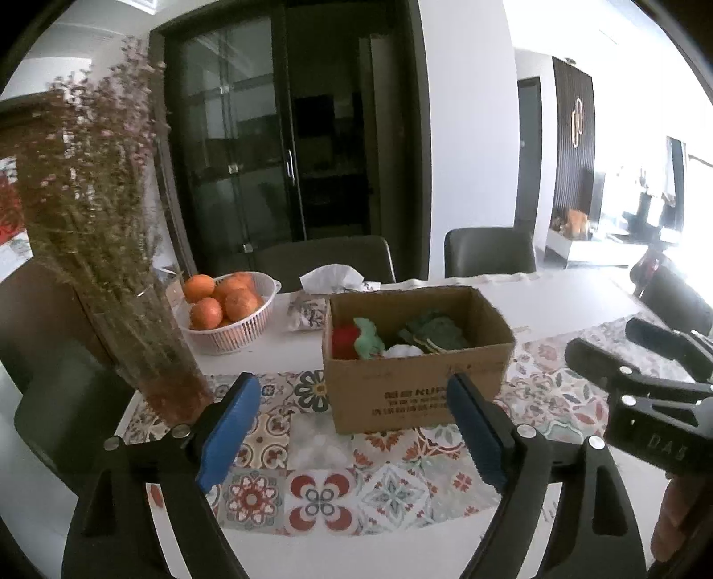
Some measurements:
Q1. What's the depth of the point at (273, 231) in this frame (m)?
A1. 1.6

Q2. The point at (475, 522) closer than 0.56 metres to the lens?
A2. yes

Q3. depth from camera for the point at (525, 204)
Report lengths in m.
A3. 2.5

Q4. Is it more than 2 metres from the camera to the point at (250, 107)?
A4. no

